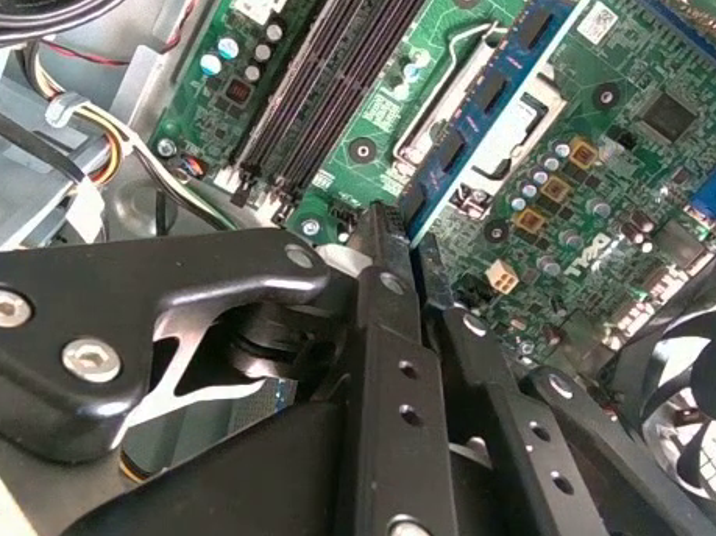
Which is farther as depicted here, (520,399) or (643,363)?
(643,363)

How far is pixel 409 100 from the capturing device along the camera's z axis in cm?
26.3

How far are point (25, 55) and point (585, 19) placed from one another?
8.37 inches

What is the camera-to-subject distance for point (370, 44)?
0.247 m

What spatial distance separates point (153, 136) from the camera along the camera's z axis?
0.872 feet

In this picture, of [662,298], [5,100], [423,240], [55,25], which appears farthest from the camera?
[662,298]

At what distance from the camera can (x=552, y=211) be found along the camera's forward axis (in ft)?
0.951

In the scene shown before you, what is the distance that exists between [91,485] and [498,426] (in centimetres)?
5.8

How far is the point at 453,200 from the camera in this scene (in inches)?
11.04

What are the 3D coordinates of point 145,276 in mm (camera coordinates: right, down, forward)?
(-32, 1, 92)

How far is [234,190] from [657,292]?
21.0 cm

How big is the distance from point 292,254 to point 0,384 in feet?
0.193

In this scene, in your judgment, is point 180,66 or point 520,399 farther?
point 180,66

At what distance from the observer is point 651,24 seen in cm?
25.3

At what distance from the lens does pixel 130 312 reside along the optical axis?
83 millimetres

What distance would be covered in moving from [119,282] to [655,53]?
0.817 feet

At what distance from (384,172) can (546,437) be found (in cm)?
19.6

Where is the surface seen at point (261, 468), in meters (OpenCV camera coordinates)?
(-0.012, 0.025, 0.075)

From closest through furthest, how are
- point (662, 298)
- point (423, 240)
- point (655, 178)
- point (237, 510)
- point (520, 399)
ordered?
point (237, 510), point (520, 399), point (423, 240), point (655, 178), point (662, 298)

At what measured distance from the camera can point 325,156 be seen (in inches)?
10.64

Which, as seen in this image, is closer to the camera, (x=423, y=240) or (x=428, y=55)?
(x=423, y=240)

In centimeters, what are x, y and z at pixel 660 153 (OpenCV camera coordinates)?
(13.5, -5.1, 27.9)

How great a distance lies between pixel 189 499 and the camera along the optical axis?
2.61 inches
